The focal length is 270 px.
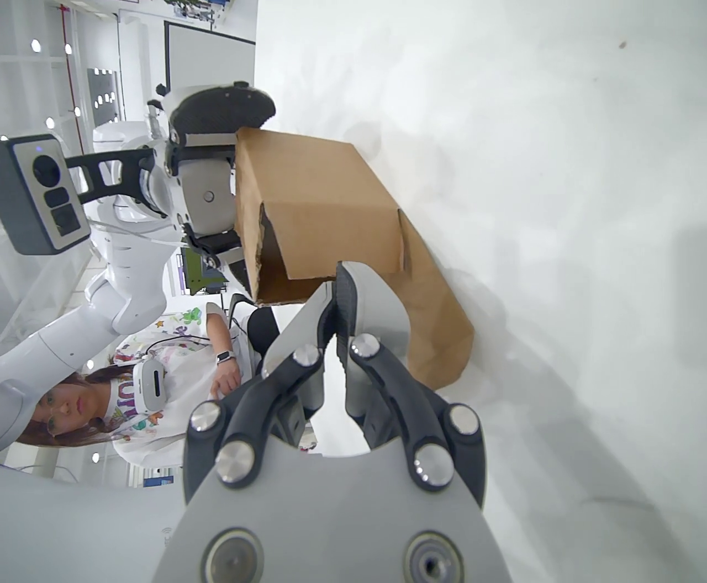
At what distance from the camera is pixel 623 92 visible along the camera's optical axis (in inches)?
2.63

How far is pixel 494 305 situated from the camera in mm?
109

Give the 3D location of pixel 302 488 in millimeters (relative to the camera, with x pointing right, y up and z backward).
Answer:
(-10, -46, -53)

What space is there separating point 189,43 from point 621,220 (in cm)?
154.6

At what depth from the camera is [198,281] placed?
3.291 feet

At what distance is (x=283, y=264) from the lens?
175 millimetres

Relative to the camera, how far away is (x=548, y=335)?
9.1cm

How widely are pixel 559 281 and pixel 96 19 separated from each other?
6573mm

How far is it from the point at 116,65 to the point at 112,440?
19.494 ft

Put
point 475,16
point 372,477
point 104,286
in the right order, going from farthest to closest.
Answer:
point 104,286
point 475,16
point 372,477

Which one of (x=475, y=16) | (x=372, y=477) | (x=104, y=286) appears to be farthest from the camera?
(x=104, y=286)

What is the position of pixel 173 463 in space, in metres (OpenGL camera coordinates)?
(-0.520, -0.558, -0.719)

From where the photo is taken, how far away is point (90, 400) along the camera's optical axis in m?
0.653

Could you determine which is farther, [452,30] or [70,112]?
[70,112]

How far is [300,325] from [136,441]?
0.945m

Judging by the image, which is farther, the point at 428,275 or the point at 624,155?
the point at 428,275

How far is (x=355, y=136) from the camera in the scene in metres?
0.198

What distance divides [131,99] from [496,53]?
6010mm

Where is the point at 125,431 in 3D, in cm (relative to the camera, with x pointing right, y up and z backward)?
(-62.9, -44.3, -67.8)

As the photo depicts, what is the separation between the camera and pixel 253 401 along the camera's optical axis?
0.070 metres

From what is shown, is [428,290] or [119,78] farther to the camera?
[119,78]

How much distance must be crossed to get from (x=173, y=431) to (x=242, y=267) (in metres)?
0.819

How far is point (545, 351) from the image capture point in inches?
3.62
